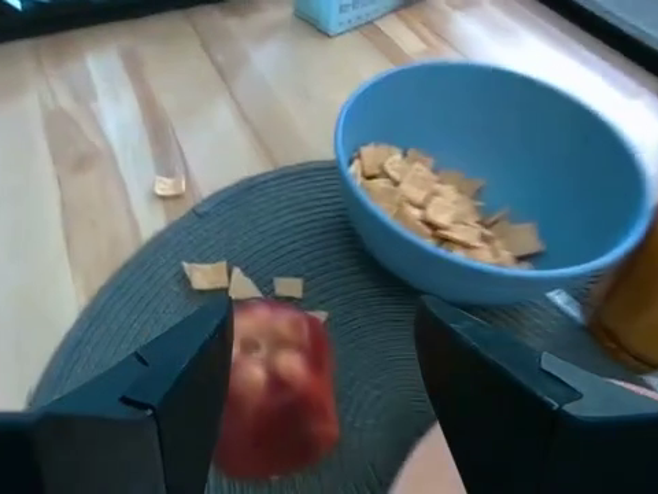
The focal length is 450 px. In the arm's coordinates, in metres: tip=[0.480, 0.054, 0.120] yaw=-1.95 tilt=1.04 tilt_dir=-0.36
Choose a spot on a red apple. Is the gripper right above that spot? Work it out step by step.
Red apple: at (281, 430)
Spot straight below the gripper: (330, 398)
Gap right in the picture ≈ -0.017 m
Gap up in the picture ≈ -0.010 m
Picture right, in the arm's axes = (cos(yaw), sin(yaw)) = (cos(-1.95), sin(-1.95)) = (-0.370, -0.929)
Picture up, in the arm's axes = (-sin(yaw), cos(yaw)) = (0.929, -0.370)
Move = gap right * picture right + gap up * picture up = -0.017 * (-0.370, -0.929) + (-0.010) * (0.929, -0.370) = (-0.003, 0.019) m
Goal = tip + move = (0.480, 0.054) + (-0.003, 0.019) = (0.477, 0.073) m
Length of the move = sqrt((-0.003)^2 + 0.019^2) = 0.019 m
Lined up (within 0.02 m)? 0.019 < 0.02, so yes
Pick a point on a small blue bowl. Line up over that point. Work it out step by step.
Small blue bowl: at (503, 129)
Spot straight below the gripper: (330, 398)
Gap right in the picture ≈ 0.115 m
Gap up in the picture ≈ 0.171 m
Picture right, in the arm's axes = (cos(yaw), sin(yaw)) = (cos(-1.95), sin(-1.95)) = (-0.370, -0.929)
Picture up, in the arm's axes = (-sin(yaw), cos(yaw)) = (0.929, -0.370)
Move = gap right * picture right + gap up * picture up = 0.115 * (-0.370, -0.929) + 0.171 * (0.929, -0.370) = (0.116, -0.170) m
Goal = tip + move = (0.480, 0.054) + (0.116, -0.170) = (0.596, -0.116) m
Length of the move = sqrt(0.116^2 + (-0.170)^2) = 0.206 m
Already lined up (within 0.02 m)? 0.206 >= 0.02, so no
